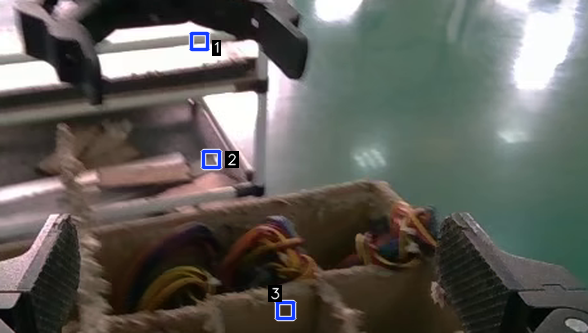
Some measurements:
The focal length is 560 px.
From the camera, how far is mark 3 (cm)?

44.3

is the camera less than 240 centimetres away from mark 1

Yep

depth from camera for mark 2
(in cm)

163.4

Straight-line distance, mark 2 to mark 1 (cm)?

51.2

